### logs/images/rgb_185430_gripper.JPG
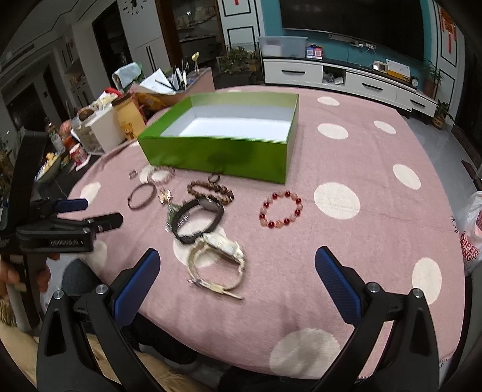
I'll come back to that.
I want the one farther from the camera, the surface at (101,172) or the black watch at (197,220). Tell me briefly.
Looks like the surface at (101,172).
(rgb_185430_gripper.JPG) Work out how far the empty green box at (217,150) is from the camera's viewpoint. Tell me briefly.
About 0.266 metres from the camera.
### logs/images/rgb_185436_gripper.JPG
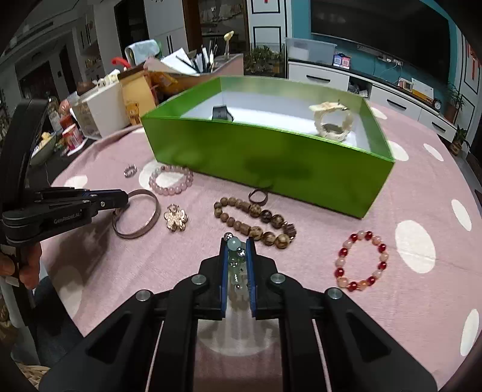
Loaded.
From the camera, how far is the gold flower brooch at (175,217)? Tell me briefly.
Looks like 0.165 metres.
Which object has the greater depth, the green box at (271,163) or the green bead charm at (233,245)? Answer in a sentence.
The green box is farther.
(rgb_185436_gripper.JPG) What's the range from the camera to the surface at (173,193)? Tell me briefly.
0.203 metres from the camera.
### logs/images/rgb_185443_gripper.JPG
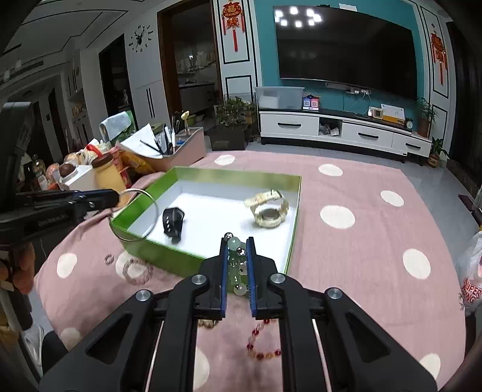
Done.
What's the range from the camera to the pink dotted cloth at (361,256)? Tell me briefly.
Around 0.237 metres.
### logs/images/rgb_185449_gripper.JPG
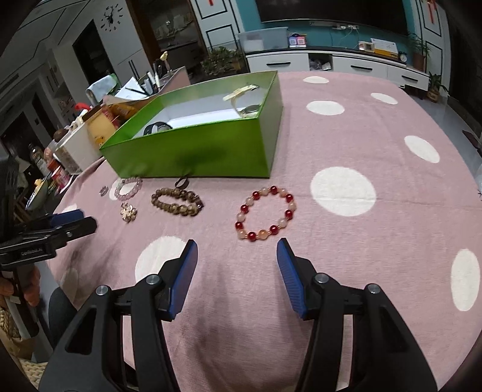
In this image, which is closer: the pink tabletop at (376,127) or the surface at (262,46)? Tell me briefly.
Closer: the pink tabletop at (376,127)
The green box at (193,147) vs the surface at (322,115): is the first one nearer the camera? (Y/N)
Y
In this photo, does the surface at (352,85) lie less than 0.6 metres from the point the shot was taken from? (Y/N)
Y
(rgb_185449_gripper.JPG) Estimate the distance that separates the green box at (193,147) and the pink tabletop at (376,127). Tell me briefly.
~0.280 metres
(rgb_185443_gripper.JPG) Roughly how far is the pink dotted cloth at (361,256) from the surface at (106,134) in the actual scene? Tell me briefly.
Just about 0.784 metres.
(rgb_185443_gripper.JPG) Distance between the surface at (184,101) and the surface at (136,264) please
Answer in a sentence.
I get 3.218 metres.
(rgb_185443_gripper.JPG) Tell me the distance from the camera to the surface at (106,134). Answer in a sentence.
The surface at (106,134) sits about 0.509 metres away.
